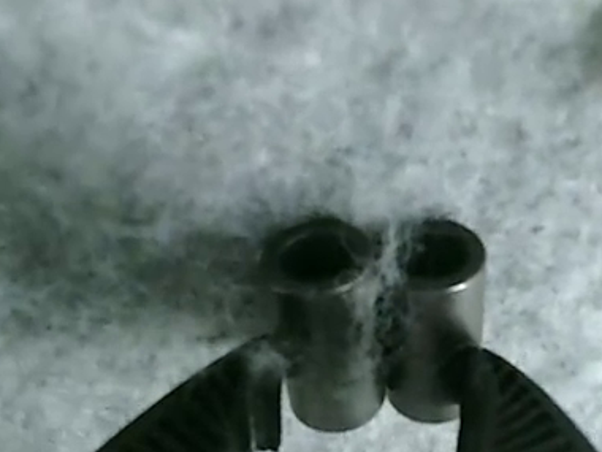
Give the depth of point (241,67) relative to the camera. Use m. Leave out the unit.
0.087
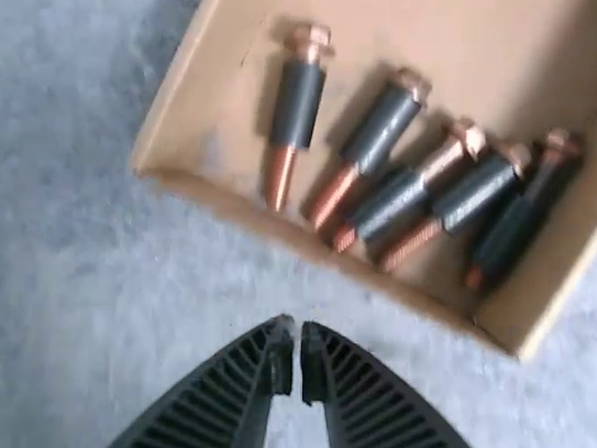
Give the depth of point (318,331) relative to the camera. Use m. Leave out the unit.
0.120
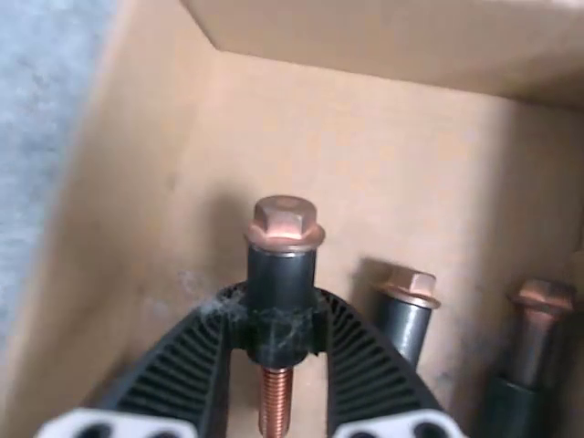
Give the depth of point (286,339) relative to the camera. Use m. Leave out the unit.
0.103
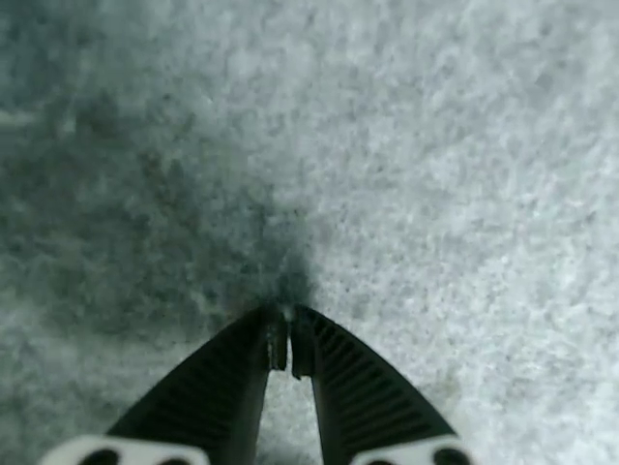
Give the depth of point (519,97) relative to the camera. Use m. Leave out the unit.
0.094
